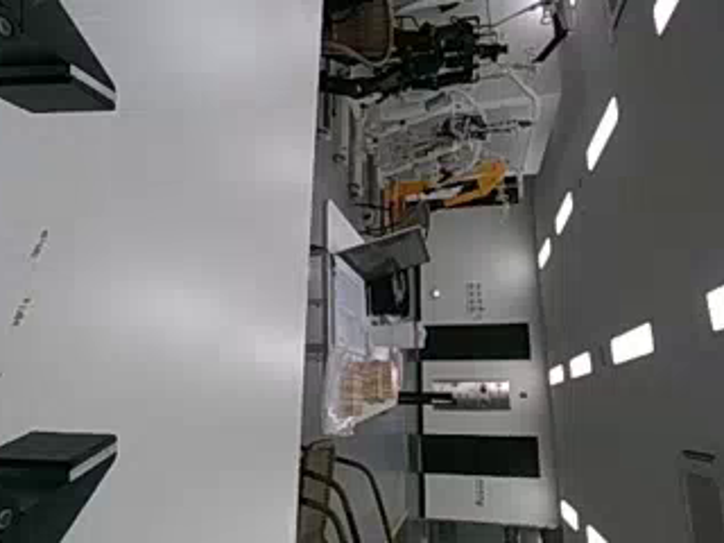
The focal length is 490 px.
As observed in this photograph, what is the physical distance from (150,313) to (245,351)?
0.160 metres

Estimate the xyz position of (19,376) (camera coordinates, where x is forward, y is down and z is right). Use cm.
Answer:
(22.6, 5.0, -16.3)

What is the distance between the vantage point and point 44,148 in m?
0.245

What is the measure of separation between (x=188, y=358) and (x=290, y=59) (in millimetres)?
458

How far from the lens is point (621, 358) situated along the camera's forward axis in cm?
451.8

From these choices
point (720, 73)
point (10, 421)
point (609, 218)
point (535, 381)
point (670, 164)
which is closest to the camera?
point (10, 421)

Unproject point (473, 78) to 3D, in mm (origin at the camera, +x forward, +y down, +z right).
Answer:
(3368, -1322, 759)

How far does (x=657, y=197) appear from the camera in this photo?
3870 mm

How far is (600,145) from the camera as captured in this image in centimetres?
486.4

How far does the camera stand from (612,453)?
15.532 feet

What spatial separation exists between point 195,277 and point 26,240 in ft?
0.531

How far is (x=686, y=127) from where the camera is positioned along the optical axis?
3.456 m

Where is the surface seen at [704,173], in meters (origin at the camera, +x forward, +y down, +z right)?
(3.255, -0.642, 2.227)

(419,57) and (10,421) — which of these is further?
(419,57)

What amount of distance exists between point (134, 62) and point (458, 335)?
21.604ft

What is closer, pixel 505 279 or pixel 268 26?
pixel 268 26

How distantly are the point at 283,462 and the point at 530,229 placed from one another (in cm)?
661.9

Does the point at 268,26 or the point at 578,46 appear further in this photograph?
the point at 578,46

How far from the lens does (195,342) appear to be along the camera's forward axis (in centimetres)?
38.3

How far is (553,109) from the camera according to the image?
19.531ft

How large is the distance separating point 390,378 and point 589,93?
490.0 cm

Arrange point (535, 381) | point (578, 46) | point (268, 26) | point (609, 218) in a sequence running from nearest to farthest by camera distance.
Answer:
point (268, 26)
point (609, 218)
point (578, 46)
point (535, 381)

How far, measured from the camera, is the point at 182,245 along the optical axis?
1.220ft
